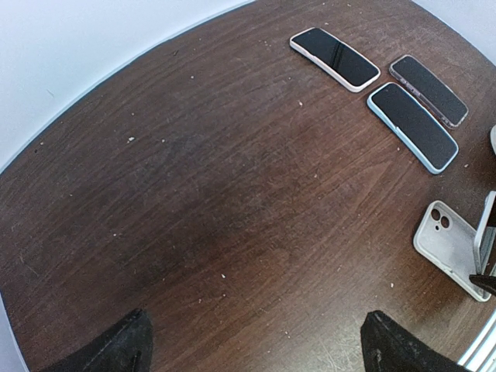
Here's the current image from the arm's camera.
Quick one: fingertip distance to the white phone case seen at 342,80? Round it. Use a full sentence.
The distance from the fingertips to the white phone case seen at 342,80 is 37 cm.
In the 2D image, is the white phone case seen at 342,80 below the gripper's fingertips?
No.
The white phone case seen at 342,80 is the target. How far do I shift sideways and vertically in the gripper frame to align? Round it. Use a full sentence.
It's 13 cm to the right and 10 cm up in the gripper's frame.
